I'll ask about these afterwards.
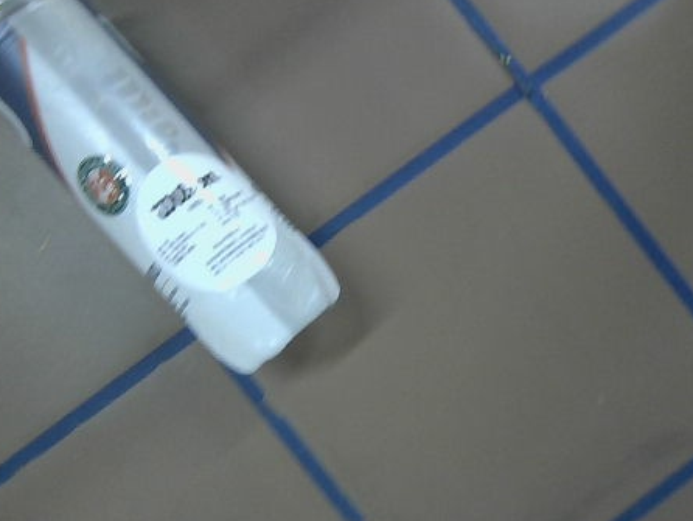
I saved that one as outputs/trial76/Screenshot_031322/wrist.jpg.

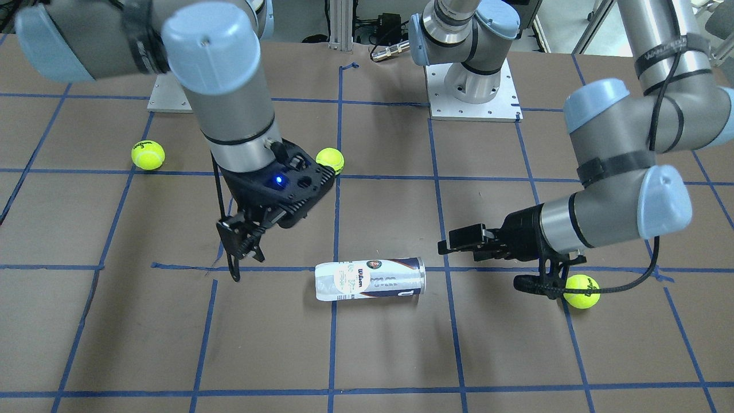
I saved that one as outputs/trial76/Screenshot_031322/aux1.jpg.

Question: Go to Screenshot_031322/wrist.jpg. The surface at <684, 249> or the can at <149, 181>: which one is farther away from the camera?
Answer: surface at <684, 249>

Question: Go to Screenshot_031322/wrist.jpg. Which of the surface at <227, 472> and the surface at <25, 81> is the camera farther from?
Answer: surface at <227, 472>

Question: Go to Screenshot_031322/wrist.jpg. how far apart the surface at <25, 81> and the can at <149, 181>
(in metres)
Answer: 0.075

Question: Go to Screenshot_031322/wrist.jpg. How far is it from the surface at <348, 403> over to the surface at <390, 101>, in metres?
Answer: 0.177

